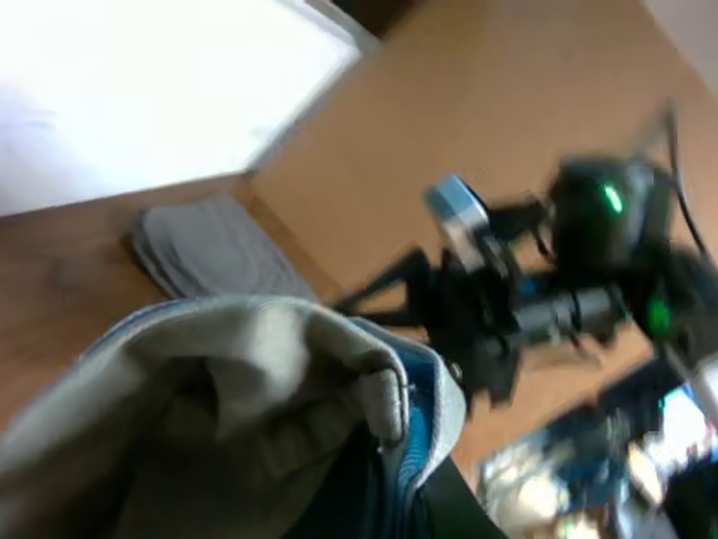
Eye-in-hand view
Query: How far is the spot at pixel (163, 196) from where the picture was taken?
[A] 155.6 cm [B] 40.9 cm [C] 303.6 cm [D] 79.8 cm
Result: [D]
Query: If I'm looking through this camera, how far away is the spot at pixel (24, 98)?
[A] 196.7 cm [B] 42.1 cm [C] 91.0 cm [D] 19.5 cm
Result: [B]
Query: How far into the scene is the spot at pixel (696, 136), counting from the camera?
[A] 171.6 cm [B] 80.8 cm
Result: [B]
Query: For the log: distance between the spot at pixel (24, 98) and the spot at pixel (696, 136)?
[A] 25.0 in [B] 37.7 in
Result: [B]
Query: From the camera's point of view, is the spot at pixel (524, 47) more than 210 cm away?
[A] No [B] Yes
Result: [A]
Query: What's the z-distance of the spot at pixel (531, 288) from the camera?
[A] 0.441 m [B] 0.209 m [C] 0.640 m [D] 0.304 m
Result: [D]
